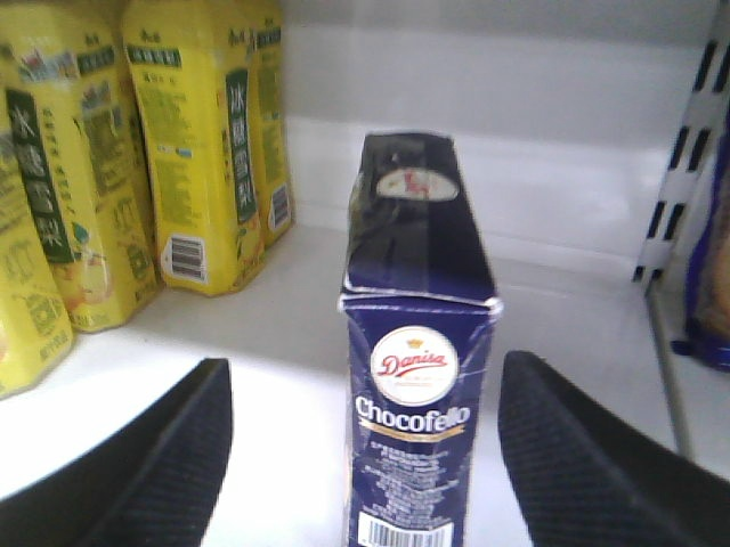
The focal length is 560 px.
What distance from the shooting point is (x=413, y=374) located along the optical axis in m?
0.152

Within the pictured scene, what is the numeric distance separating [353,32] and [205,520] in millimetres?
348

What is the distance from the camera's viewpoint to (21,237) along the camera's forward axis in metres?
0.267

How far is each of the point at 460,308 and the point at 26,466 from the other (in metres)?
0.212

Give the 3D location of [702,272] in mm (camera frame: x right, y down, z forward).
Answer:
(185, 9, 311)

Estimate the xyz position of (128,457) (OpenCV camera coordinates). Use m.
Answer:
(-0.032, 0.027, 0.077)

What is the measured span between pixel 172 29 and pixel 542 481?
28.0cm

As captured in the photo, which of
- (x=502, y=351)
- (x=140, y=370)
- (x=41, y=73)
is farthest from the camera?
(x=502, y=351)

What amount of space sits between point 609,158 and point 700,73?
0.069 m

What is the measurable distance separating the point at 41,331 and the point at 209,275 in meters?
0.099

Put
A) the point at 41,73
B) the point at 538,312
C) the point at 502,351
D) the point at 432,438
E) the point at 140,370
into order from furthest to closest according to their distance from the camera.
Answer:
the point at 538,312 > the point at 502,351 > the point at 140,370 > the point at 41,73 > the point at 432,438

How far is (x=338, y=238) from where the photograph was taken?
0.446 metres

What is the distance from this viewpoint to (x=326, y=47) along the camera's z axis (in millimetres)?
395

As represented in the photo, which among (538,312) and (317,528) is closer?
(317,528)

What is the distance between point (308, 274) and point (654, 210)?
0.237m

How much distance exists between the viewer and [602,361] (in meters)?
0.320

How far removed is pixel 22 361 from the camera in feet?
0.899

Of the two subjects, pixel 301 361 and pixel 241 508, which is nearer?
pixel 241 508

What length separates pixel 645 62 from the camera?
0.340 meters

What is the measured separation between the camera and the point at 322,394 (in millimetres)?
289

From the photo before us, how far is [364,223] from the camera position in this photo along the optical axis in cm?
18.5

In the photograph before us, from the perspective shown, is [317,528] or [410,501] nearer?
[410,501]

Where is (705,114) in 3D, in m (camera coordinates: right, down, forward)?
(0.205, -0.085, 0.341)
